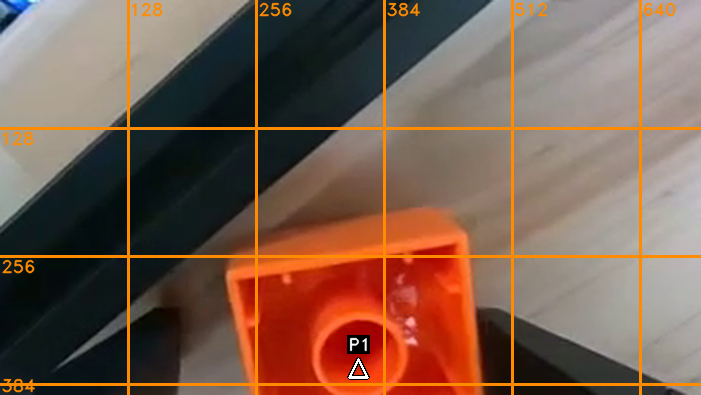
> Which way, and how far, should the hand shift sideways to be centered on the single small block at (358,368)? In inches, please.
right 0.1 in
